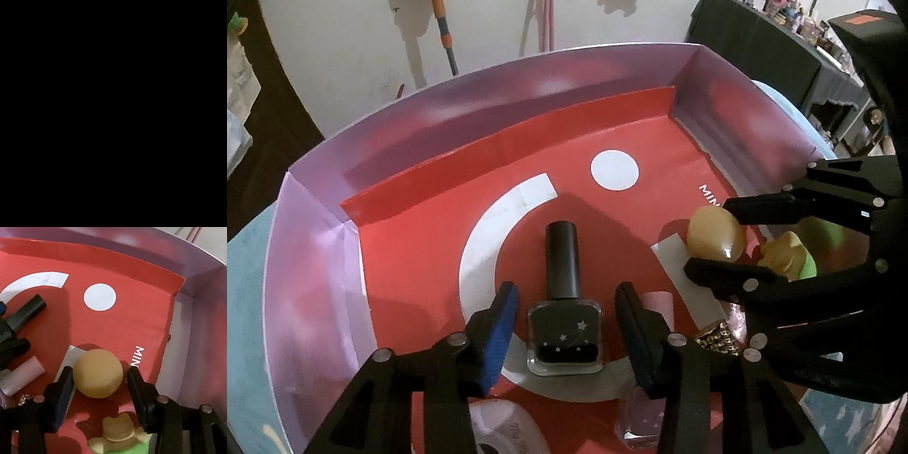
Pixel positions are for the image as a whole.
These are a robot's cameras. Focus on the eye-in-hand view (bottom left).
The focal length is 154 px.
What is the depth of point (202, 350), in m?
0.113
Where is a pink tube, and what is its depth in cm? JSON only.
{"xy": [22, 379], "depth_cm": 10.9}
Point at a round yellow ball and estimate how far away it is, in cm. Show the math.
Location: (98, 372)
Edge pixels: (80, 356), (115, 391)
Apparent span = √((115 − 80)² + (391 − 356)²) = 49 px
True span ≈ 3.7 cm
Distance from the camera = focal length × true span / apparent span = 154 × 3.7 / 49 = 11.6 cm
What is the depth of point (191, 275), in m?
0.131
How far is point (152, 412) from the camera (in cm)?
7.3
